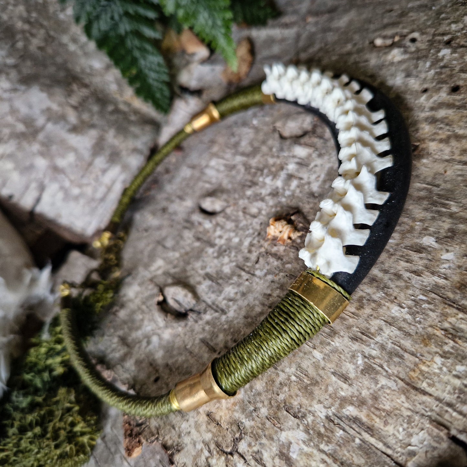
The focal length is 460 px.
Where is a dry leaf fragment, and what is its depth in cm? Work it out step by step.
Position in the image: (242, 62)
Opposite edges: (231, 82), (250, 40)
Size in pixels = √((250 − 231)² + (82 − 40)²) = 46 px
Physical size ≈ 2.1 cm
Distance = focal length × physical size ÷ size in pixels = 460 × 2.1 ÷ 46 = 21.0 cm
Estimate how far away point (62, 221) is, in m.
0.20
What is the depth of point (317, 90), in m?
0.17
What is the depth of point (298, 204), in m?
0.16
